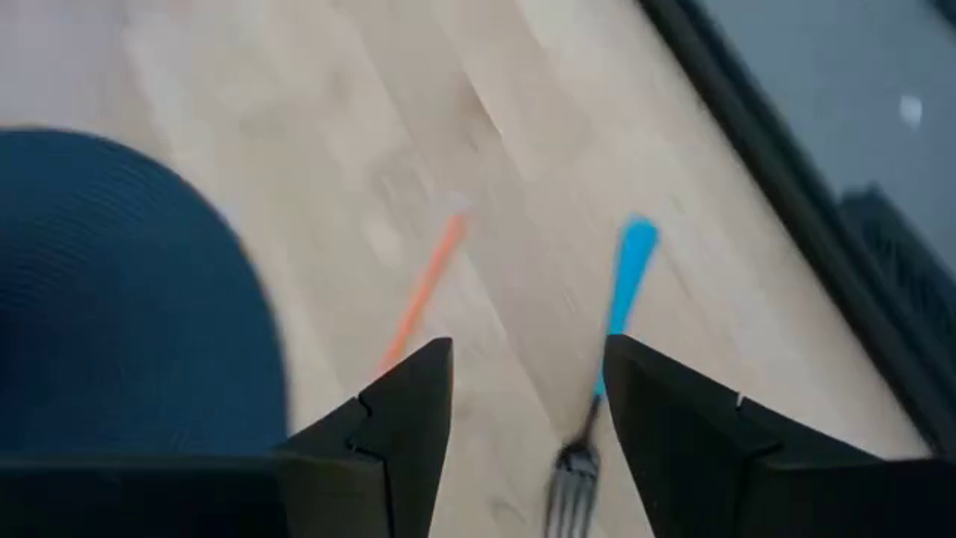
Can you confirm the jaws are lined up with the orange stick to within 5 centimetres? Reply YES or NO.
YES
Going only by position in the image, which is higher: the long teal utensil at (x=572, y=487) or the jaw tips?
the jaw tips
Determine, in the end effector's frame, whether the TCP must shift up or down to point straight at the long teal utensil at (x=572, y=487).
down
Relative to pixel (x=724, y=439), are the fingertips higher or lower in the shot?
higher
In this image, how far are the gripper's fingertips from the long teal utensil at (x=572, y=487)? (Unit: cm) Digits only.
16.0
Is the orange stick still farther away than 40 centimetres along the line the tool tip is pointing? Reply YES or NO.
NO
